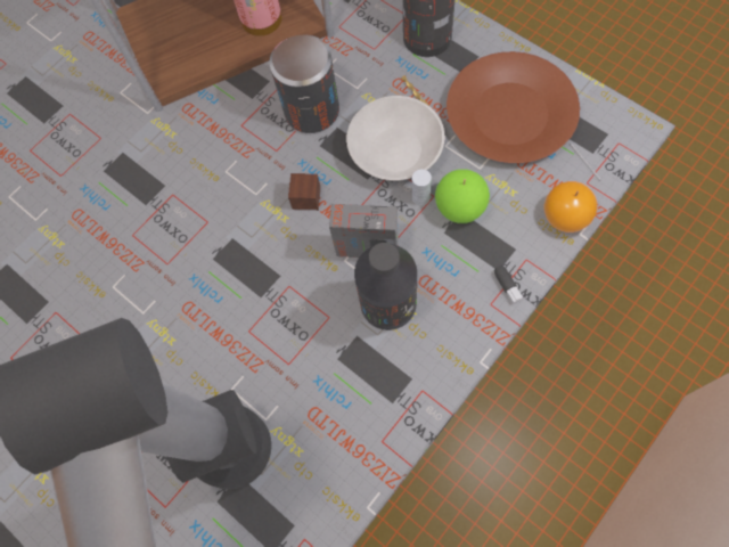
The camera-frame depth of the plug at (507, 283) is 0.804 m.
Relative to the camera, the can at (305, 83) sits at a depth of 0.809 m.
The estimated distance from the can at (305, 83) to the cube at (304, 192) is 0.127 m.
